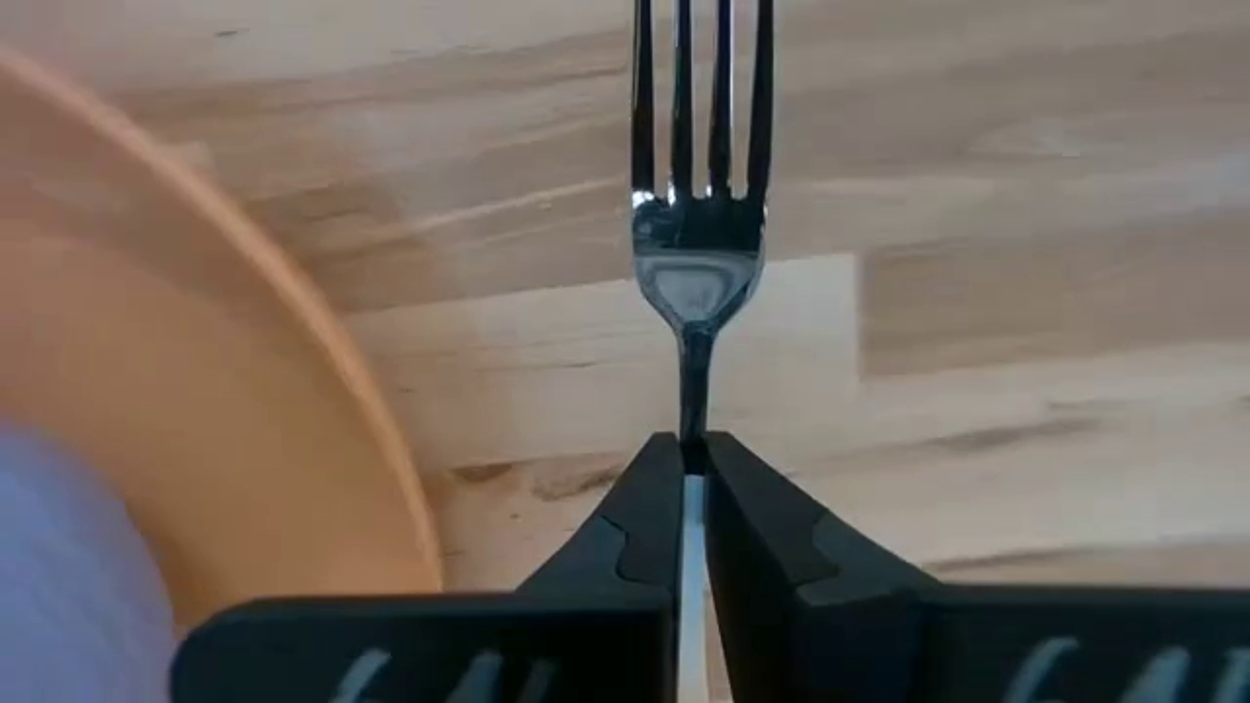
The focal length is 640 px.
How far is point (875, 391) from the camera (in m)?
0.159
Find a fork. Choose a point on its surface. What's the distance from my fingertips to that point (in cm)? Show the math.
Where the fingertips would meet: pixel (694, 462), depth ≈ 10.9 cm
Fork: pixel (696, 233), depth ≈ 9.7 cm
Forward = object depth − fingertip depth = 9.7 − 10.9 = -1.2 cm
Right of the fingertips ≈ -0.1 cm
Down from the fingertips ≈ -3.7 cm
Distance = √(forward² + right² + down²) = √((-1.2)² + (-0.1)² + (-3.7)²) = 3.9 cm
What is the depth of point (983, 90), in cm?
13.6
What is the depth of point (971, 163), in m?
0.141
